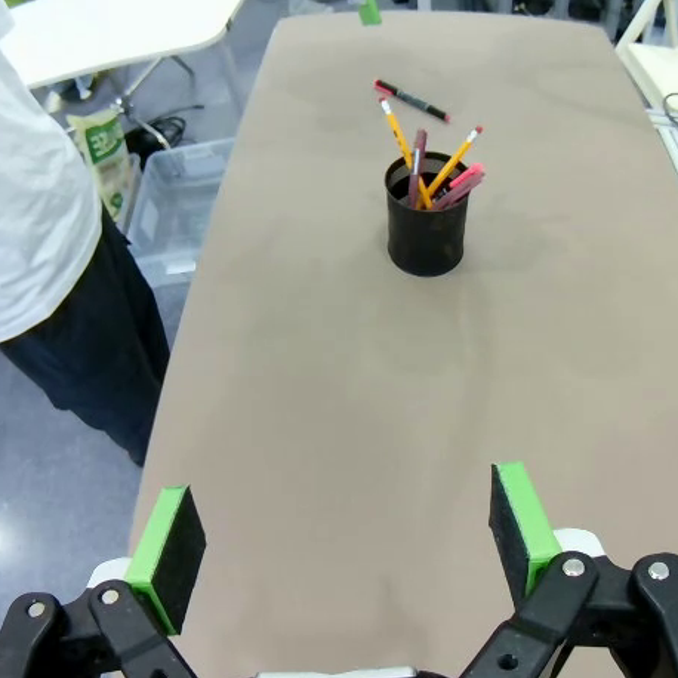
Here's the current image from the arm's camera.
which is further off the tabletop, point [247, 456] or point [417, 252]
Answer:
Point [417, 252].
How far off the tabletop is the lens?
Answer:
About 45.5 cm.
